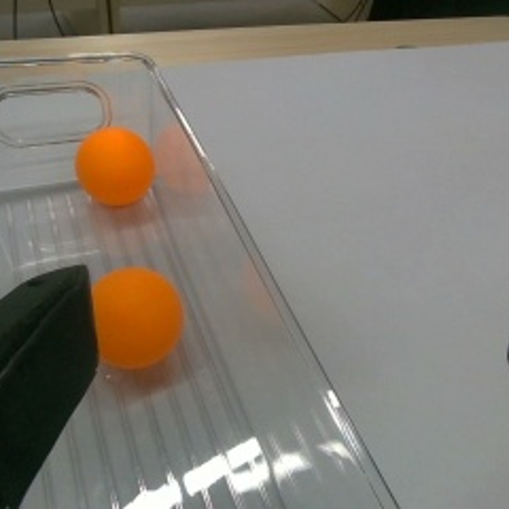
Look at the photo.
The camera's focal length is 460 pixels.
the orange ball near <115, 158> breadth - 37 mm
